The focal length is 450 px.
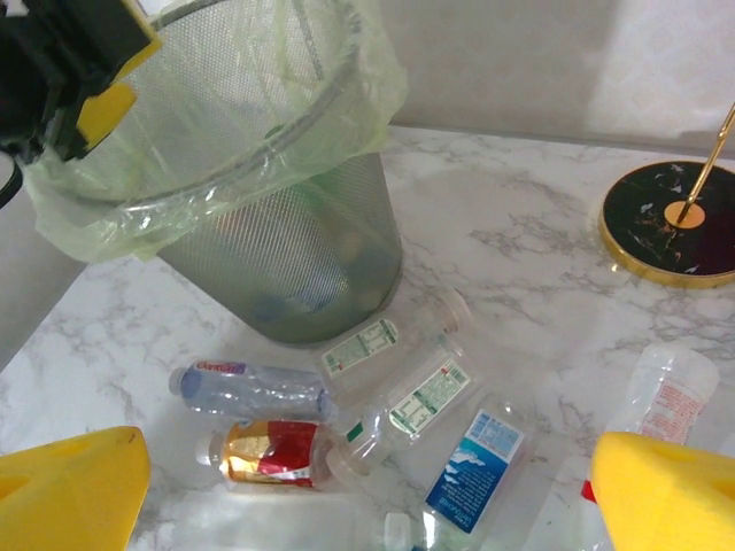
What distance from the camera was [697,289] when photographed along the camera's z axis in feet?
1.447

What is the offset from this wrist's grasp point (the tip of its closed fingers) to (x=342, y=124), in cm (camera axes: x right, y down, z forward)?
(-1.7, -13.9, 20.6)

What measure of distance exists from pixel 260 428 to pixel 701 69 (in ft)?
1.902

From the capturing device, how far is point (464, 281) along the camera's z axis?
0.514m

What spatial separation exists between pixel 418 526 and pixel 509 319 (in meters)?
0.219

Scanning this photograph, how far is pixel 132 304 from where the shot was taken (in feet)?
2.062

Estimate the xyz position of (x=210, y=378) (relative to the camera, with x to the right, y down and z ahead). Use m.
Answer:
(-0.164, 0.104, 0.473)

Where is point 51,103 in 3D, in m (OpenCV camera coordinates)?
(-0.185, -0.103, 0.261)

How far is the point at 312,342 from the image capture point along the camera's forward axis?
0.501 m

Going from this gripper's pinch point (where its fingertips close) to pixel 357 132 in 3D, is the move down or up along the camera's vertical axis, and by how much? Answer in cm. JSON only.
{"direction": "up", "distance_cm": 13.9}

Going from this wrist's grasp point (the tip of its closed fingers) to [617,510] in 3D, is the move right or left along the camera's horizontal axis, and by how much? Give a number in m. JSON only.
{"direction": "right", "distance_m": 0.047}

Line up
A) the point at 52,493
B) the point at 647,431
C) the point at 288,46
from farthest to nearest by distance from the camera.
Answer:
the point at 288,46 > the point at 647,431 > the point at 52,493

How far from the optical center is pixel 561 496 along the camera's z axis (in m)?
0.380

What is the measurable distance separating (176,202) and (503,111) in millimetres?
488

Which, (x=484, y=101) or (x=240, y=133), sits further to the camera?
(x=484, y=101)

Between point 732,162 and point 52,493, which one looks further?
point 732,162

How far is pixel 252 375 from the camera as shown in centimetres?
46.3

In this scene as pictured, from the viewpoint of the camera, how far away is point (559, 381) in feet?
1.410

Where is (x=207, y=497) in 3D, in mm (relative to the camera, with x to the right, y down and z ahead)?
(-163, 223, 457)

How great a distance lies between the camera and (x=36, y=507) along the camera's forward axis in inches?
2.53

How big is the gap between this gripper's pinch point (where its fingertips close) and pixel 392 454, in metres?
0.367

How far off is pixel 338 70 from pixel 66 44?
15.8 centimetres

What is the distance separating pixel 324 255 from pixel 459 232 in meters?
0.229

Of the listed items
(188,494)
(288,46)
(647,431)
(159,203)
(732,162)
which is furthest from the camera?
(732,162)

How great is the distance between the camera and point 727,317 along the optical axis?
0.421m

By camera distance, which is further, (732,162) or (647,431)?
(732,162)

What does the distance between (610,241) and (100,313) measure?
661 millimetres
